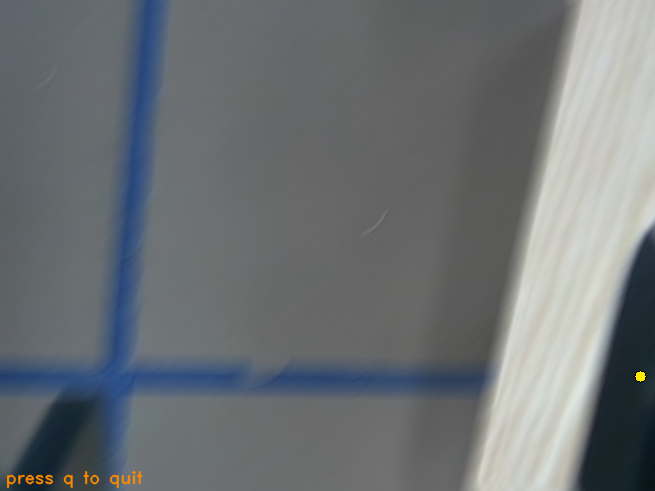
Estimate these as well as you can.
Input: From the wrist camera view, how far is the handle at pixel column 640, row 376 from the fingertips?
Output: 47 mm
